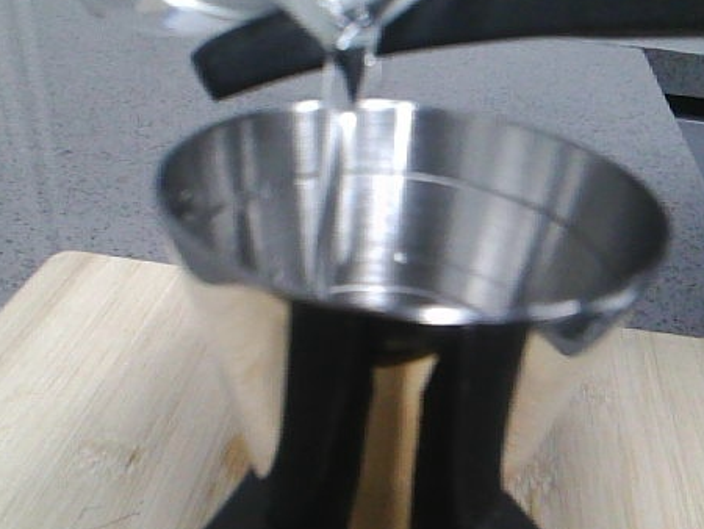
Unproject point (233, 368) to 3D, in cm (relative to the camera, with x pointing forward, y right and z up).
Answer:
(6.9, -1.1, -0.9)

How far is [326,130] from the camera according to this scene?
91 millimetres

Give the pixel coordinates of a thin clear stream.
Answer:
[335,100]

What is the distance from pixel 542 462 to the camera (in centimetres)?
23.4

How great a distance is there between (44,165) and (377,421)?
0.400m

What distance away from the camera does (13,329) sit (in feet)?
0.893

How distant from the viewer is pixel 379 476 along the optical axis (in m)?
0.069

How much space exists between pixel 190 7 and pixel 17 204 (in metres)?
0.306

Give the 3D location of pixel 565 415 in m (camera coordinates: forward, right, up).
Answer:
(0.252, 0.070, -0.050)

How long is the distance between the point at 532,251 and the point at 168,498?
16.1 cm

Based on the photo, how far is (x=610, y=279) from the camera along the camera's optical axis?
7.7cm

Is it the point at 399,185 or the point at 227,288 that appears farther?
the point at 399,185

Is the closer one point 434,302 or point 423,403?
point 423,403

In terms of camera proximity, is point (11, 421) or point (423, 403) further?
point (11, 421)

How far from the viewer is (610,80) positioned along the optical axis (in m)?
0.606

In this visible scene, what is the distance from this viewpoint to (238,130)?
85 millimetres

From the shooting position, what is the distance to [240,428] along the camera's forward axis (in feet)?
0.783

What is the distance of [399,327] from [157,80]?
1.704 feet
